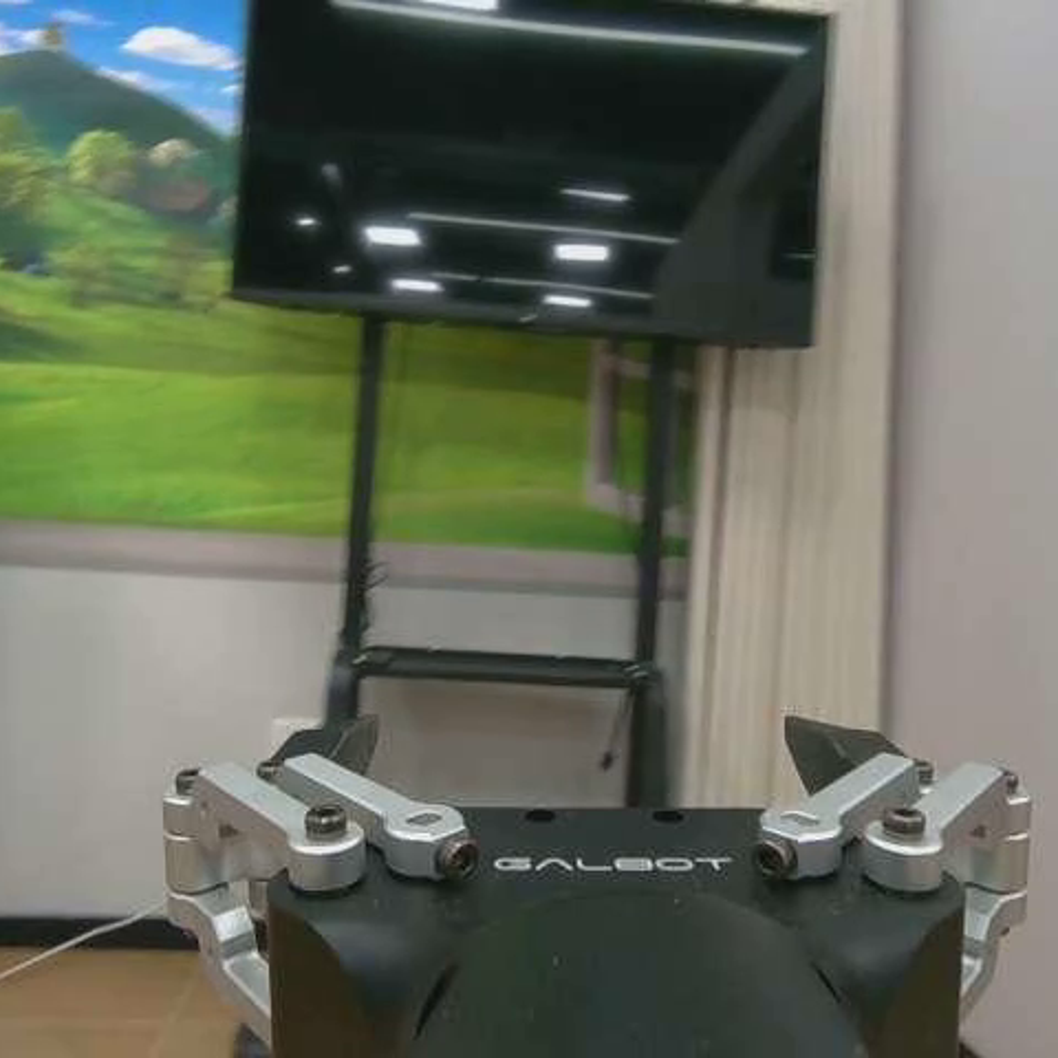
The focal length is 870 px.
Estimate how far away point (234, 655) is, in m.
1.58
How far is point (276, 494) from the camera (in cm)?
159.2
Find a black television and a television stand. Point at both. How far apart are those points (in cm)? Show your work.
Black television: at (587, 166), depth ≈ 141.0 cm
Television stand: at (358, 662), depth ≈ 140.9 cm
Difference across the image ≈ 89.4 cm
Depth difference = 141.0 - 140.9 = 0.1 cm
Straight-line distance = sqrt(difference across the image^2 + depth difference^2) = sqrt(89.4^2 + 0.1^2) = 89.4 cm
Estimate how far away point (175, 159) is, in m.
1.56
